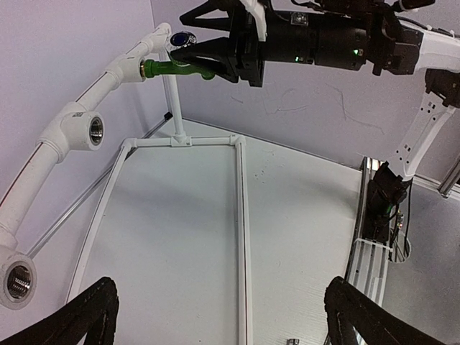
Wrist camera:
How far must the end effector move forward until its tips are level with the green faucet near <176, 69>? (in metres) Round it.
Close to 0.27 metres.
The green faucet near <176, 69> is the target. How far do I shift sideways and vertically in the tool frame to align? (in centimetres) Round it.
You'd move 6 centimetres to the left and 8 centimetres up.
